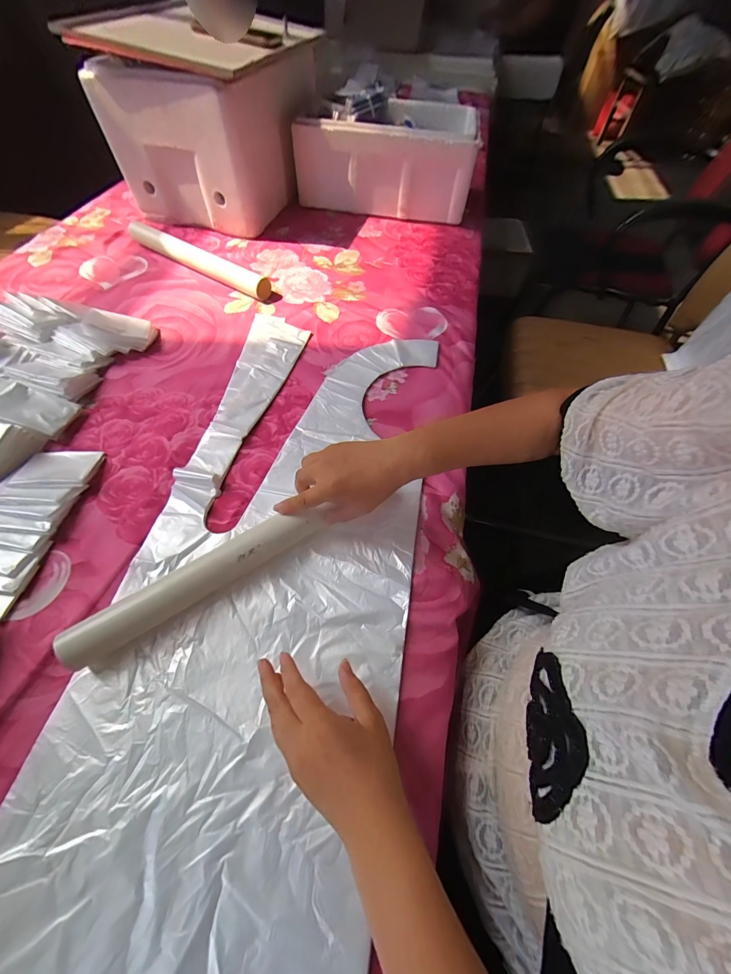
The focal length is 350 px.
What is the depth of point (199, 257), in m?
0.672
